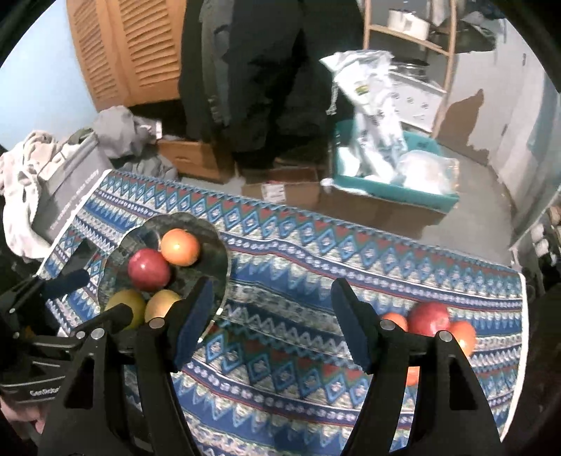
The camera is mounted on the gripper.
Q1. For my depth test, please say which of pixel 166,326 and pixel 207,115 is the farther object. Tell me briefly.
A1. Probably pixel 207,115.

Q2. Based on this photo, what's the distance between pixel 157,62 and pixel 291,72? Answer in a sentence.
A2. They're about 49.3 centimeters apart.

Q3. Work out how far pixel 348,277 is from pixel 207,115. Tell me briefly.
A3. About 57.4 centimeters, straight-line.

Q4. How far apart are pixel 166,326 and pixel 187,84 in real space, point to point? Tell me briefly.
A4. approx 66.5 centimeters

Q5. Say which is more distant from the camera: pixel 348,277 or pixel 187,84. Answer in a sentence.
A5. Pixel 187,84, it's more distant.

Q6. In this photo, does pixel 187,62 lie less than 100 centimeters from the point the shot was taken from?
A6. yes

